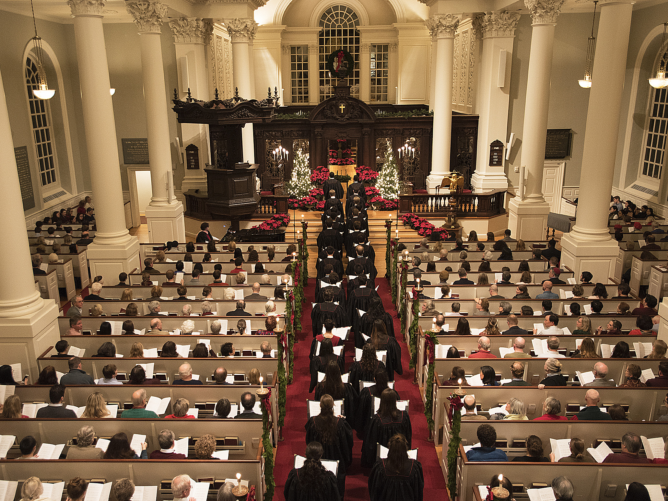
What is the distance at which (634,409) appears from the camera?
790cm

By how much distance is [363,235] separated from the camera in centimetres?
1506

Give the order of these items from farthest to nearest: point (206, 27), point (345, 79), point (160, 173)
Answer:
1. point (345, 79)
2. point (206, 27)
3. point (160, 173)

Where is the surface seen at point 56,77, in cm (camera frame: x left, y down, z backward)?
(1129, -704, -2210)

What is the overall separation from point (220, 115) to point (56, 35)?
32.7 ft

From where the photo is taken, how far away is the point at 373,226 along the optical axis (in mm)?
20182

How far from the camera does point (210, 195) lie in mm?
18944

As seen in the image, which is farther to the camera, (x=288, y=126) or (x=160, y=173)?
(x=288, y=126)

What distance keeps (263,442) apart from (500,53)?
1863 cm

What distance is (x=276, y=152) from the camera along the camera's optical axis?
24.0 meters

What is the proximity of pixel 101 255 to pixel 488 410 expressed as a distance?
31.0 feet

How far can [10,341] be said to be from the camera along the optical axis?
9.12 metres

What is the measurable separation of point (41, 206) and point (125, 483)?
17.8 metres

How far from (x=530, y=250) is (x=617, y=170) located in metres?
10.3

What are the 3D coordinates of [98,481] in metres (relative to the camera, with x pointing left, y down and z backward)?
(2.66, 2.60, -6.15)

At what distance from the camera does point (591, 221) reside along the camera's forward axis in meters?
13.5

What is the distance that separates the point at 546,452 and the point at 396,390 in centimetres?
364

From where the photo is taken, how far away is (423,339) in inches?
399

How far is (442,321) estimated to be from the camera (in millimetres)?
9982

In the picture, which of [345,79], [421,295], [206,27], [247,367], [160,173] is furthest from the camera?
[345,79]

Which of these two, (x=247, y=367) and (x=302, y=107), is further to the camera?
(x=302, y=107)

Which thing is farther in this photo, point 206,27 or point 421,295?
point 206,27

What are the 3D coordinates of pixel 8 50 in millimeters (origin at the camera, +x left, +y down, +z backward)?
(11249, -6928, -18704)
